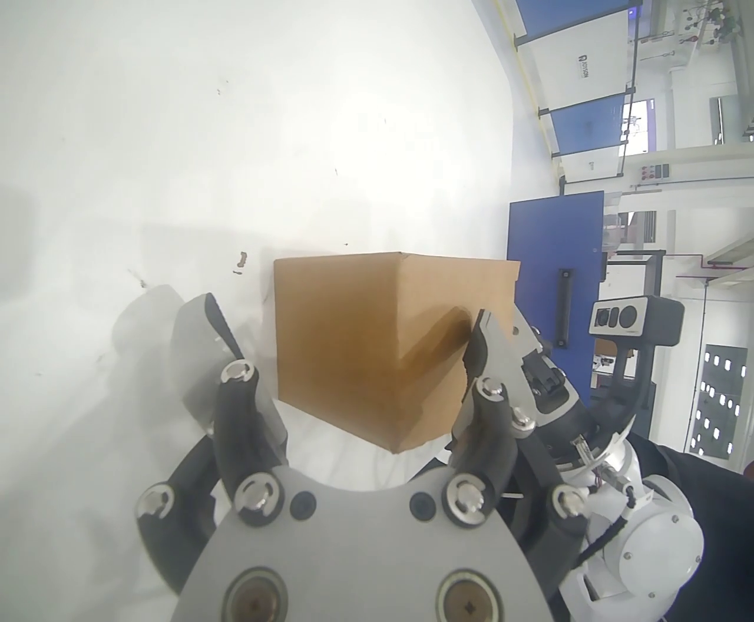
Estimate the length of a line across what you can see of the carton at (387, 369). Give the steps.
True span ≈ 7.8 cm
Edge pixels: (382, 447), (397, 252)
Span in the image = √((397 − 382)² + (447 − 252)²) = 196 px
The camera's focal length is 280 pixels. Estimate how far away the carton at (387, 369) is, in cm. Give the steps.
Distance = focal length × true span / span in the image = 280 × 7.8 / 196 = 11.1 cm
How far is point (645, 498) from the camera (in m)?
0.19
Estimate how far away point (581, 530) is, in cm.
6.3
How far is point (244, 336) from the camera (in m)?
0.14
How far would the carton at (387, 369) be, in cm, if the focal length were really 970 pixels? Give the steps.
Distance = focal length × true span / span in the image = 970 × 7.8 / 196 = 38.6 cm
